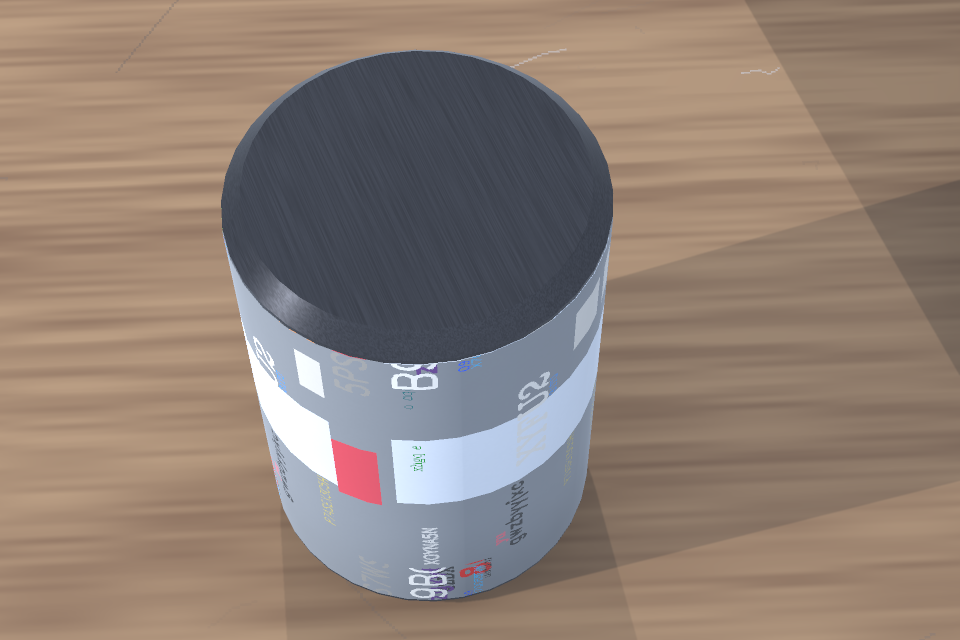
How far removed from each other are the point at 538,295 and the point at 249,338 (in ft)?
0.207

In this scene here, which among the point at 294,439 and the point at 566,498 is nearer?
the point at 294,439

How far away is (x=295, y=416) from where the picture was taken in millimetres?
336

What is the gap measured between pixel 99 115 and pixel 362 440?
7.23 inches

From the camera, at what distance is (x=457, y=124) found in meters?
0.326

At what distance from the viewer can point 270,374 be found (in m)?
0.331

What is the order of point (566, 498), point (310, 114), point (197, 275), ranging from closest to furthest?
point (310, 114), point (566, 498), point (197, 275)

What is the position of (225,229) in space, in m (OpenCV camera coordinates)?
(-0.047, -0.017, 0.317)

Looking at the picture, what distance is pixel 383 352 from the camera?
301 mm

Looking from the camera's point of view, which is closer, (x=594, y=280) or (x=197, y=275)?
(x=594, y=280)

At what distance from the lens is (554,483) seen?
365 mm

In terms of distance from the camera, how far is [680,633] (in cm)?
38.6

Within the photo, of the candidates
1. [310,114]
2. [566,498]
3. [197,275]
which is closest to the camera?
[310,114]

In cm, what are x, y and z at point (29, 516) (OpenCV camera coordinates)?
(-10.6, 4.6, 40.3)

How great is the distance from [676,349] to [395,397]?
0.134m

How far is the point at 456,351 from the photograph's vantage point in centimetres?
30.1

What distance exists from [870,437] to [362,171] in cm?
16.0

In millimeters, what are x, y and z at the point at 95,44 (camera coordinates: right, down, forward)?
(-110, -79, 486)

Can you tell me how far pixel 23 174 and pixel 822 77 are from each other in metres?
0.222

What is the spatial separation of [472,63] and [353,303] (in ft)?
0.199

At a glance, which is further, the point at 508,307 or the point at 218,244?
the point at 218,244

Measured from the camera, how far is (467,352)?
30.2 centimetres

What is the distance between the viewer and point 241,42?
0.486 m
